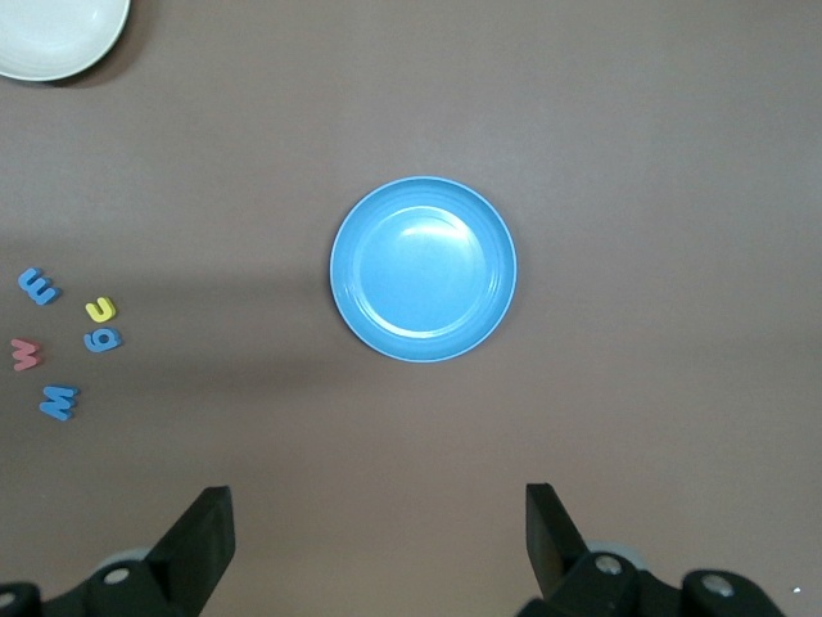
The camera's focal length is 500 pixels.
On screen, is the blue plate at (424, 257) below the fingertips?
no
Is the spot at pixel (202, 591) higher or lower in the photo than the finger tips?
lower
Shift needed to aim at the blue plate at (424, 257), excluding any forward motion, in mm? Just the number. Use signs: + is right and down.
+26, -73
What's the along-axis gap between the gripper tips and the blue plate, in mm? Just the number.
391
